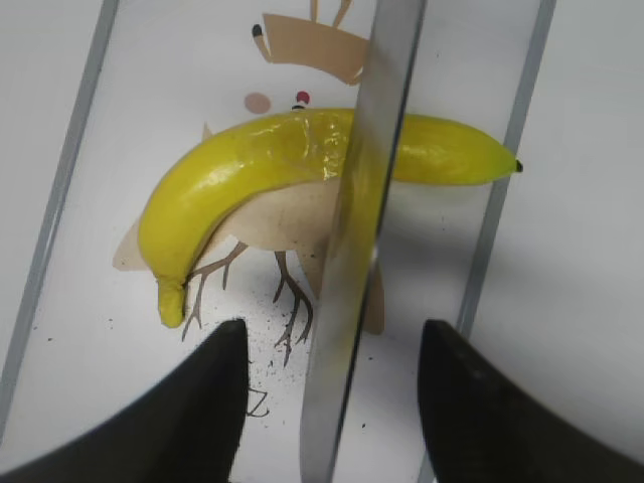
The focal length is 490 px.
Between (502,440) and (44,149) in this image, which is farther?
(44,149)

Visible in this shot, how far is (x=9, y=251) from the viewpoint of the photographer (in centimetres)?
25.4

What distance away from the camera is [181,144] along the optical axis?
25.1 centimetres

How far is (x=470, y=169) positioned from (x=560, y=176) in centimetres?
6.6

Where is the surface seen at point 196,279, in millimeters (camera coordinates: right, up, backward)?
(-65, -27, -251)

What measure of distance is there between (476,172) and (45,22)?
226mm

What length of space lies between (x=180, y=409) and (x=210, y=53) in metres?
0.209

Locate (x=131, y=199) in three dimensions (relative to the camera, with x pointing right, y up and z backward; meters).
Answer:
(-0.098, 0.014, -0.251)

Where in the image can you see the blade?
(352, 243)

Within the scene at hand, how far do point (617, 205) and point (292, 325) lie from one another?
0.180 meters

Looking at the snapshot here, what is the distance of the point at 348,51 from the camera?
0.815 feet

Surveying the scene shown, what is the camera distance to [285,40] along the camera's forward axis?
0.815 ft

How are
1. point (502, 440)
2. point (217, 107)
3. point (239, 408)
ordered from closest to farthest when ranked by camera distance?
1. point (502, 440)
2. point (239, 408)
3. point (217, 107)

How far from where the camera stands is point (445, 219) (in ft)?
0.833

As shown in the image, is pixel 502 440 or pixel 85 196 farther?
pixel 85 196

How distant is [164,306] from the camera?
0.789 feet

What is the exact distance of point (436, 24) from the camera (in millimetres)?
255

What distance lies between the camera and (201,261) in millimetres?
251
